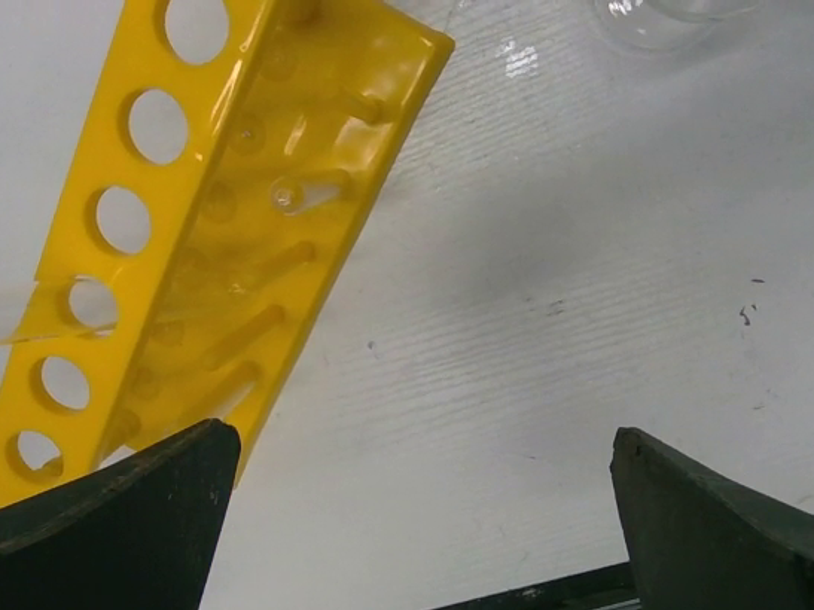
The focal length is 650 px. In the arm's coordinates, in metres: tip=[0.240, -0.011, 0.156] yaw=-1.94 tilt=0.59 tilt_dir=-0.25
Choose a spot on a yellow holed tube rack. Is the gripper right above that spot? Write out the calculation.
Yellow holed tube rack: pixel (299, 104)
Where the gripper would land: (460, 303)
Offset right in the image ~ -0.065 m
Offset up in the image ~ 0.083 m
Image right, in the arm's axes = (cos(yaw), sin(yaw)) = (cos(-1.94), sin(-1.94)) = (-0.361, -0.933)
Image up, in the arm's axes = (-sin(yaw), cos(yaw)) = (0.933, -0.361)
Move = offset right * image right + offset up * image up = -0.065 * (-0.361, -0.933) + 0.083 * (0.933, -0.361) = (0.101, 0.031) m
Target = tip + move = (0.240, -0.011) + (0.101, 0.031) = (0.341, 0.020) m
Distance to move = sqrt(0.101**2 + 0.031**2) = 0.106 m
Lined up (within 0.02 m)? 0.106 >= 0.02, so no
